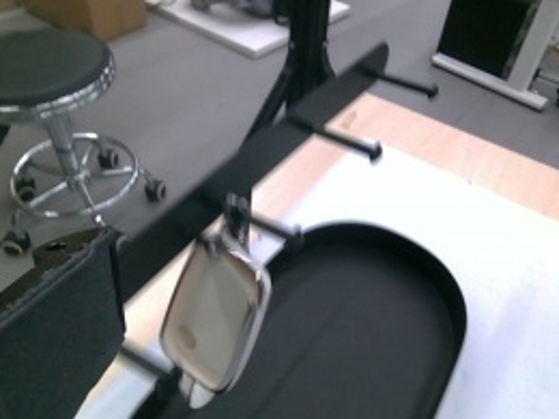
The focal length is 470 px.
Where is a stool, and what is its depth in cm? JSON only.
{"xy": [41, 71], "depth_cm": 93.9}
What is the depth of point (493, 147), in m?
0.567
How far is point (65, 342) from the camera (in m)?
0.072
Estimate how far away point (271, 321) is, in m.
0.354
